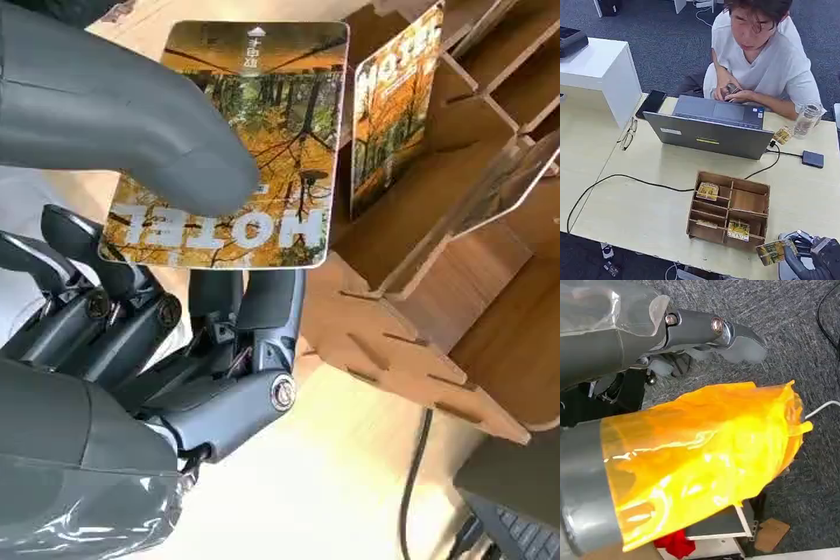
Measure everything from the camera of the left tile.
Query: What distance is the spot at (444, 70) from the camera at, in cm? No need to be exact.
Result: 23
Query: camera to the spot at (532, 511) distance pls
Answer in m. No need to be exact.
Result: 0.32
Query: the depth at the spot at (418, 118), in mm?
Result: 245
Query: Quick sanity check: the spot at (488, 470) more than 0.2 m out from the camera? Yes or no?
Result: yes
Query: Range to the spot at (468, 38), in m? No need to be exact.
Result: 0.25
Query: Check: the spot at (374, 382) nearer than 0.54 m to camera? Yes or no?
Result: yes
